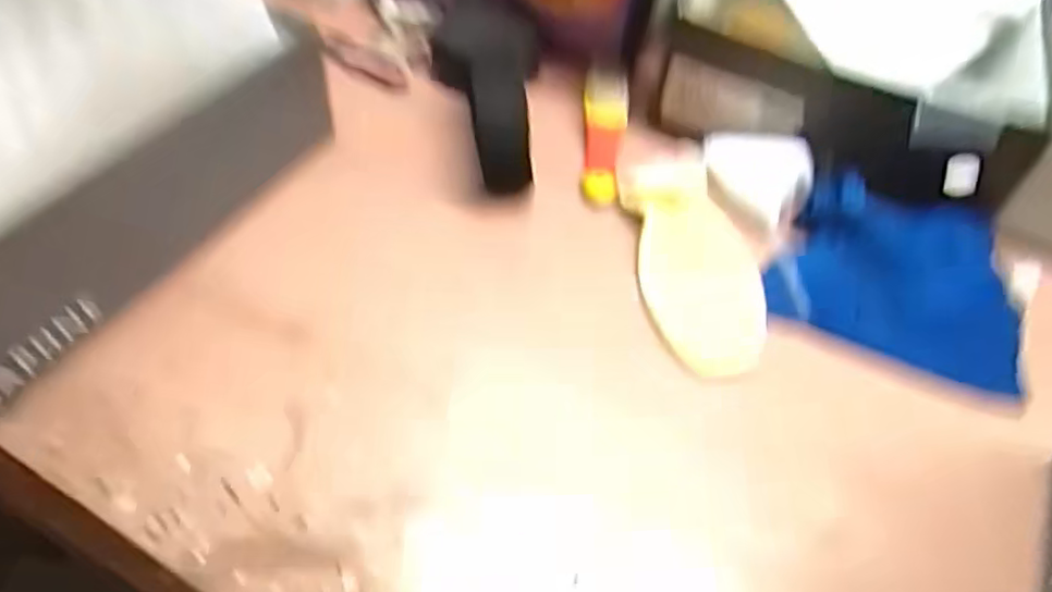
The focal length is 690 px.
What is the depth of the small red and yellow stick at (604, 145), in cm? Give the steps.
Endpoints: (605, 67), (602, 207)
Physical size ≈ 10.7 cm
Size in pixels = sqrt((605 - 602)^2 + (207 - 67)^2) = 140 px
Depth = focal length * physical size / size in pixels = 690 * 10.7 / 140 = 52.7 cm
